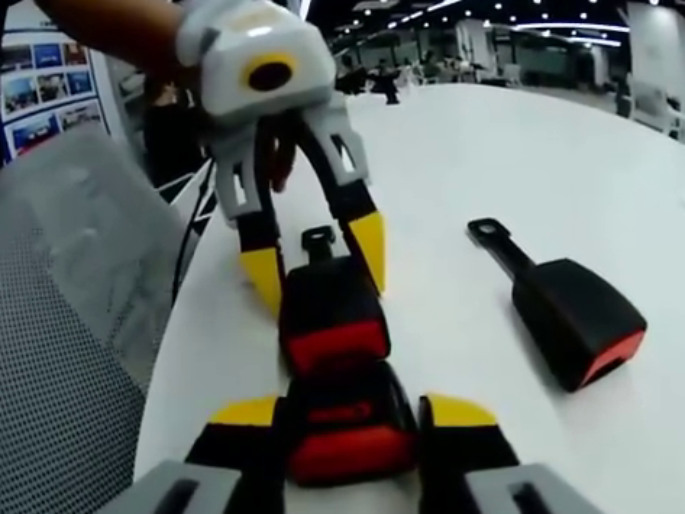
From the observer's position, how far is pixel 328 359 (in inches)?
5.13

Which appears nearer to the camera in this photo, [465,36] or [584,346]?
[584,346]

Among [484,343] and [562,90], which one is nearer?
[484,343]

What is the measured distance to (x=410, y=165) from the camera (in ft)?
1.23

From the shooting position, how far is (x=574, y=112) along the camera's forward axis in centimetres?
64.6

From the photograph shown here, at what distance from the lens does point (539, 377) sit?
11.8cm

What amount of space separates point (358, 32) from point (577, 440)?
691.0cm

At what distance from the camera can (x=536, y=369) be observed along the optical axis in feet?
0.40

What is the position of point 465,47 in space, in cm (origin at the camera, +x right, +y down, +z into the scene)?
(232.3, -402.2, 448.8)

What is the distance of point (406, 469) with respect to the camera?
97mm

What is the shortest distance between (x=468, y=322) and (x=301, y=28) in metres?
0.18

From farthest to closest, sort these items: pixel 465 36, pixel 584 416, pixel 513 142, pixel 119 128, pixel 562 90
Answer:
pixel 465 36, pixel 562 90, pixel 119 128, pixel 513 142, pixel 584 416

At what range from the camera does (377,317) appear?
0.444ft

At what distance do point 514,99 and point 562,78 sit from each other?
16.946ft

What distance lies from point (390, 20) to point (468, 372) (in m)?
6.80

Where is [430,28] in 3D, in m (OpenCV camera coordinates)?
(1.722, -4.531, 4.622)

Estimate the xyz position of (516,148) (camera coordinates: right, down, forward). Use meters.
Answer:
(0.260, -0.165, 0.387)

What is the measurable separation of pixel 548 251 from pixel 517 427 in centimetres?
14.2

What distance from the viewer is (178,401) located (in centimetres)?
14.2

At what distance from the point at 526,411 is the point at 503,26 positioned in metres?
6.50

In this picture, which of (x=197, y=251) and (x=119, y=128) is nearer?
(x=197, y=251)

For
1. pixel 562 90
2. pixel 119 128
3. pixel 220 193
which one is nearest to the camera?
pixel 220 193

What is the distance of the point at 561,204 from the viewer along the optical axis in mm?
240
